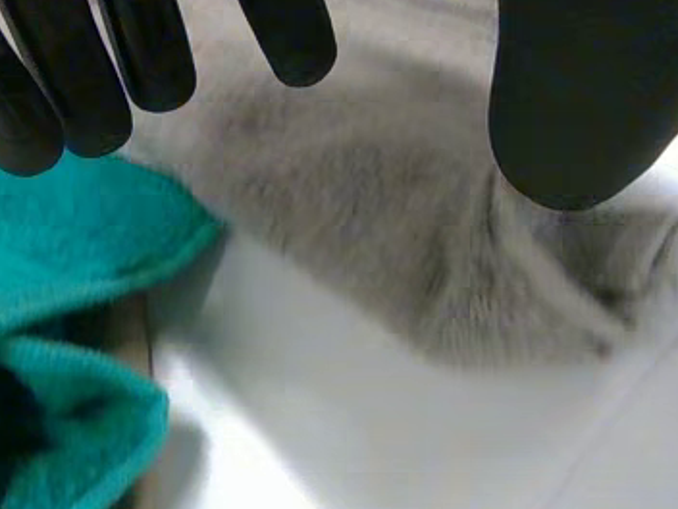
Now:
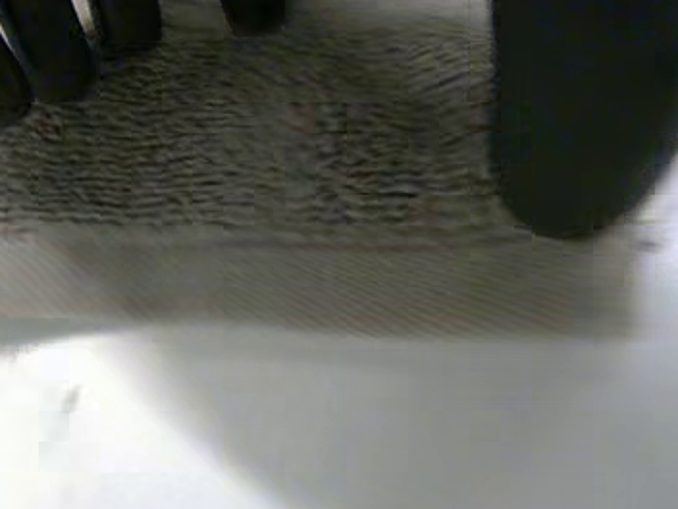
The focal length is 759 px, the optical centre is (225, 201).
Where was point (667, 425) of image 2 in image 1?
out of view
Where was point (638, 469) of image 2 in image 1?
out of view
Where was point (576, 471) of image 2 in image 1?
out of view
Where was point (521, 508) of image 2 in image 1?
out of view
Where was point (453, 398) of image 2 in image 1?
out of view
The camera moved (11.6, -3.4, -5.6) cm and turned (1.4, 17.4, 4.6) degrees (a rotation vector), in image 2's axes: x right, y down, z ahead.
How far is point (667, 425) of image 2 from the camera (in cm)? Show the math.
In image 1: out of view, so can't triangulate
Depth ≈ 10.1 cm
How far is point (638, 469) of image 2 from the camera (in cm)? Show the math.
In image 1: out of view, so can't triangulate
Depth ≈ 9.9 cm
